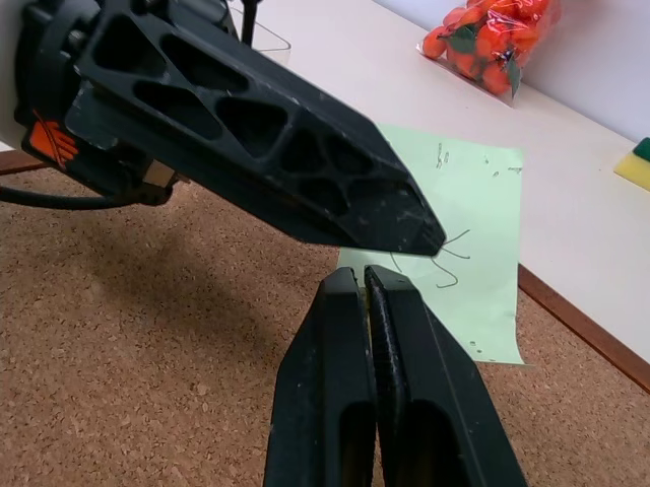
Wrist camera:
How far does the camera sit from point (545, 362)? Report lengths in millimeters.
194 millimeters
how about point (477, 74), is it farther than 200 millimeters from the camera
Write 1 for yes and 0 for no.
1
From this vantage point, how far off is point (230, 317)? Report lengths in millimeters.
172 millimeters
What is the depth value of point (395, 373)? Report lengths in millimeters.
63 millimeters
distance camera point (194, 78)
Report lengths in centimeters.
7.9 centimeters
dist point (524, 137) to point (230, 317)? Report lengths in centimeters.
39.2 centimeters
